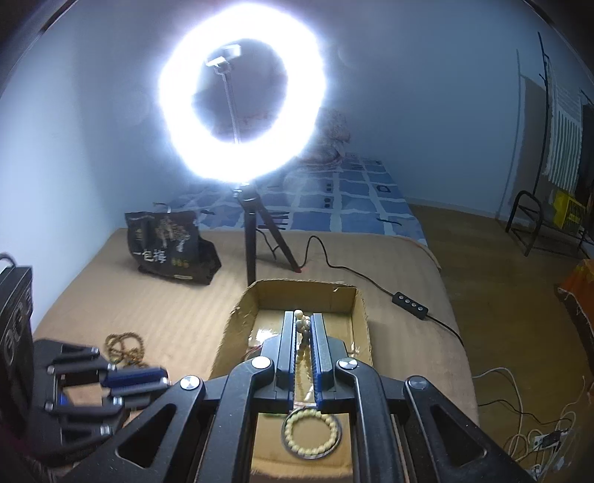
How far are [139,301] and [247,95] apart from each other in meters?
0.440

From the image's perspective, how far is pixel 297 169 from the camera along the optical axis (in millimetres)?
1082

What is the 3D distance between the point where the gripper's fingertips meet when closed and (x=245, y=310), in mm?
221

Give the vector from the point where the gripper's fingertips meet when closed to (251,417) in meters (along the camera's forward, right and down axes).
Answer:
(-0.070, -0.016, 0.014)

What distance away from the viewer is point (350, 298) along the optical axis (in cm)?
34.5

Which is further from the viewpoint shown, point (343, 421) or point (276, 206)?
point (276, 206)

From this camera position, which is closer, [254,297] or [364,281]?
[254,297]

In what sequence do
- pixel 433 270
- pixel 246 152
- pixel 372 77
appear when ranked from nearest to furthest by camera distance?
pixel 246 152 < pixel 433 270 < pixel 372 77

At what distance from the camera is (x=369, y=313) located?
0.369 meters

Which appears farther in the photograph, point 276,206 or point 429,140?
point 429,140

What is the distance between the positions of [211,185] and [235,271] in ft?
2.406

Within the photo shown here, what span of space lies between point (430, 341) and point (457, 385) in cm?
9.2

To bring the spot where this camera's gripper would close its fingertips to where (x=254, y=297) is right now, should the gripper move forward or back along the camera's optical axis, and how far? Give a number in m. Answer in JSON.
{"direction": "forward", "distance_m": 0.229}

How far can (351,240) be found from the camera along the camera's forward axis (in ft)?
1.806

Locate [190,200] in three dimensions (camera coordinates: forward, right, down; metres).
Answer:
(0.886, -0.463, -0.251)

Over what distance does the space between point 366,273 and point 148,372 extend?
0.414 metres

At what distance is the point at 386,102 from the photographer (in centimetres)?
116.2

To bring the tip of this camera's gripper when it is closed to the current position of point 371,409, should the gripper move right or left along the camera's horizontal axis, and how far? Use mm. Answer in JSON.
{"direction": "right", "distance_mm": 22}

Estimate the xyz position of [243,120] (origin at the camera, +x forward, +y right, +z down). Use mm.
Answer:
(278, -78, -196)

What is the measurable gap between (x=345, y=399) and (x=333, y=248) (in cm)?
47.2

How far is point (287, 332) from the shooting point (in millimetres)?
104

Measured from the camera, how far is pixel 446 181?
4.558 ft

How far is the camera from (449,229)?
1277 mm

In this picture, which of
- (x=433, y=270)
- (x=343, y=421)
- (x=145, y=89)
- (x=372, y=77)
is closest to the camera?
(x=343, y=421)

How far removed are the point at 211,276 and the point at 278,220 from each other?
29.6 centimetres

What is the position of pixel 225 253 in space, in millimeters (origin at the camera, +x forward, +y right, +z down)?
(530, -175, -12)

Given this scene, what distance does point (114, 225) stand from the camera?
624mm
